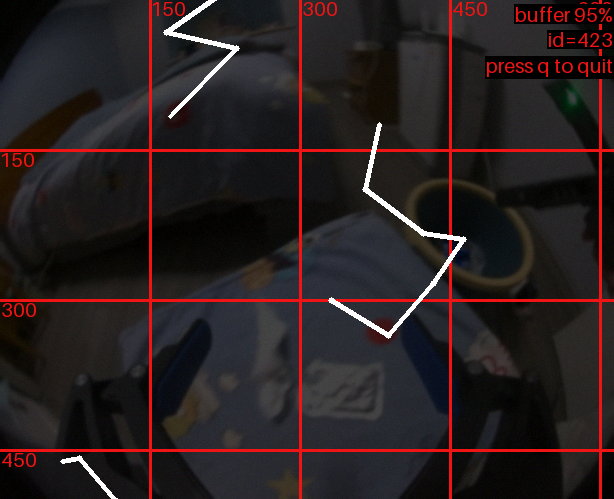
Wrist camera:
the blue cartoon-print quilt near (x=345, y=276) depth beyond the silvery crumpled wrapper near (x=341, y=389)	10 cm
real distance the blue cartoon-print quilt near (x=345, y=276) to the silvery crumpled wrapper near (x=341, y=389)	16 cm
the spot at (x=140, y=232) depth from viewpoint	69 cm
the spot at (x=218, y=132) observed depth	46 cm
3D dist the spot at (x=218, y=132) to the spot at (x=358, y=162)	69 cm
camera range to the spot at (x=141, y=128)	44 cm
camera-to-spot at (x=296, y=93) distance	42 cm
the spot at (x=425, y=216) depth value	43 cm
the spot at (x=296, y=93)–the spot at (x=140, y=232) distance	69 cm
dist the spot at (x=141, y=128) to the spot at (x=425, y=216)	72 cm
